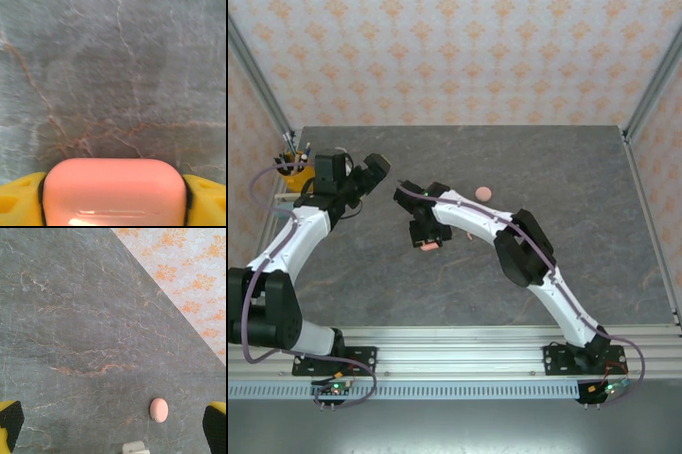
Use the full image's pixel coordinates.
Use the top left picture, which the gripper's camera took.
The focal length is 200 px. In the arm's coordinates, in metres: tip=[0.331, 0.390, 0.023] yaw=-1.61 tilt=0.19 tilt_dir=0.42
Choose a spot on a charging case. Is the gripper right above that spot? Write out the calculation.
Charging case: at (113, 185)
Where the gripper would land: (117, 184)
Gap right in the image ~ 0.000 m
Gap up in the image ~ 0.012 m
Image right, in the arm's axes = (cos(yaw), sin(yaw)) = (cos(-1.61), sin(-1.61)) = (-0.039, -0.999)
Image up, in the arm's axes = (-sin(yaw), cos(yaw)) = (0.999, -0.039)
Move = gap right * image right + gap up * image up = 0.000 * (-0.039, -0.999) + 0.012 * (0.999, -0.039) = (0.012, 0.000) m
New position = tip + move = (0.331, 0.390) + (0.012, 0.000) = (0.343, 0.390) m
Length of the move = sqrt(0.012**2 + 0.000**2) = 0.012 m
Lined up (within 0.02 m)? 0.012 < 0.02, so yes
